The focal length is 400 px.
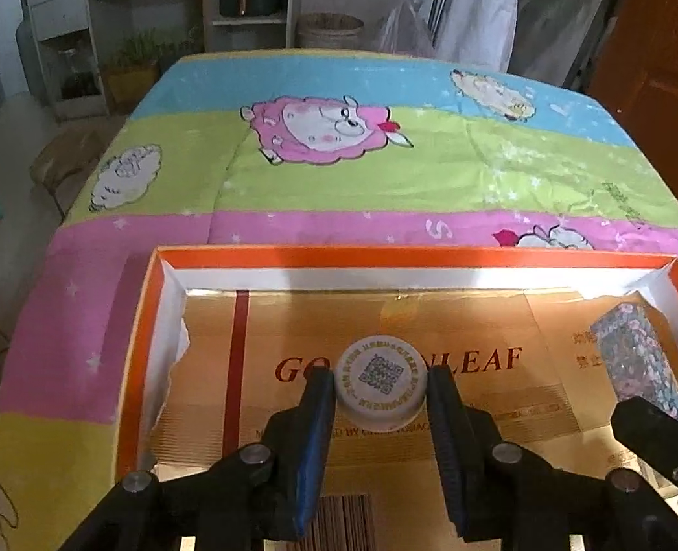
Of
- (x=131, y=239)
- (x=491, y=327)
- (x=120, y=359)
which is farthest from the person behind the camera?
(x=131, y=239)

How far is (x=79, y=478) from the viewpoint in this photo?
12.8 centimetres

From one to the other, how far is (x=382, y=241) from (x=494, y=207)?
8.6 centimetres

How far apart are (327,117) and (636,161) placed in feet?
1.084

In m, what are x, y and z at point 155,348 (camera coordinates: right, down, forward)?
(-0.079, 0.031, 0.156)

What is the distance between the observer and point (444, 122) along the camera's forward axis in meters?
0.310

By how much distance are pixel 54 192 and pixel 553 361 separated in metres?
1.180

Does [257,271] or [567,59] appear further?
[567,59]

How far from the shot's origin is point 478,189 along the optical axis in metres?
0.256

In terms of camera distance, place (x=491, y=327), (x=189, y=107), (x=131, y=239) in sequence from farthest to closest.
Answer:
1. (x=189, y=107)
2. (x=131, y=239)
3. (x=491, y=327)

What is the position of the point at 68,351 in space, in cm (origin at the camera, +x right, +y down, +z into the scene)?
(-13.7, 3.7, 16.4)

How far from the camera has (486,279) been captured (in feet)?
0.636

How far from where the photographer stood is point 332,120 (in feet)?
0.982

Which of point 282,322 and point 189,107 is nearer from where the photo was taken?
point 282,322

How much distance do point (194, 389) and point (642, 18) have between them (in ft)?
3.405

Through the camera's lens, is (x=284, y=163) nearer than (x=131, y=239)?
No

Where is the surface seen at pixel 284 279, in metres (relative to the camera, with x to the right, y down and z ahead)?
(-0.025, 0.002, 0.187)

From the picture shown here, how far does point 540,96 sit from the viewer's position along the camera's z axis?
388mm

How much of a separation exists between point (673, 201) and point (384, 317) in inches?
13.47

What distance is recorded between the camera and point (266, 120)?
29.6cm

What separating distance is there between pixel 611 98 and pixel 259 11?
1238 mm

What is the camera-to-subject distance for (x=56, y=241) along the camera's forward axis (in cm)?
20.7

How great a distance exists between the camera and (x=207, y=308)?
0.185 meters
